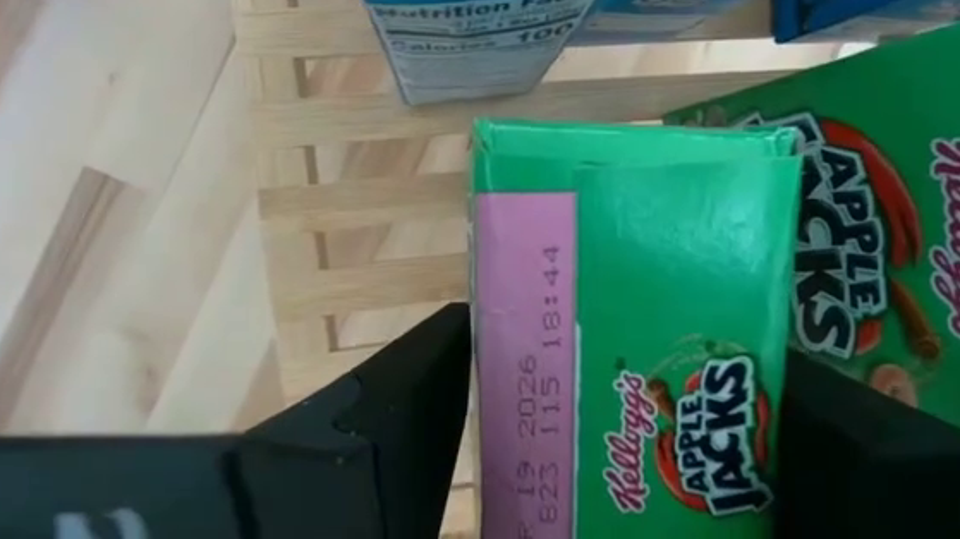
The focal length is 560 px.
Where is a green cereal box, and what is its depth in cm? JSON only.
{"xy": [632, 218], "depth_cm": 6.9}
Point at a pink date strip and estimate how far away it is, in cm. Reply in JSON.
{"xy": [526, 239], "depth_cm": 7.0}
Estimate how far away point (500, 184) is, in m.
0.070
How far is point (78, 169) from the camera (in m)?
0.305
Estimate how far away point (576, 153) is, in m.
0.069
